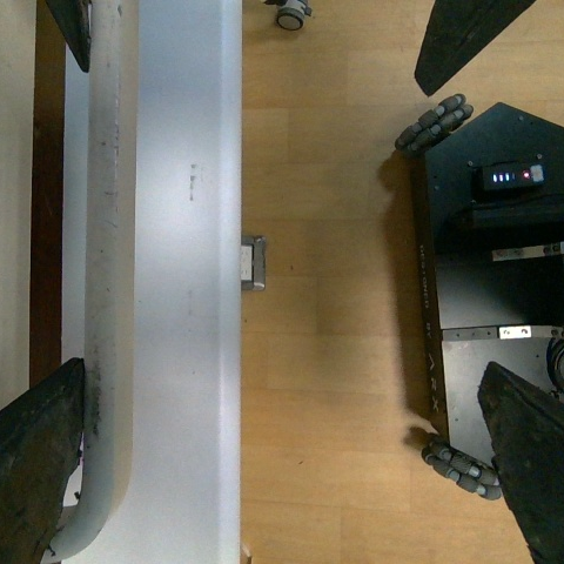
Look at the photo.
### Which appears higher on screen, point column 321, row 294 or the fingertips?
Point column 321, row 294

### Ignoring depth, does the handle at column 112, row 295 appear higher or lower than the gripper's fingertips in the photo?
Higher

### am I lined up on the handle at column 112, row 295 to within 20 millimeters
Nope

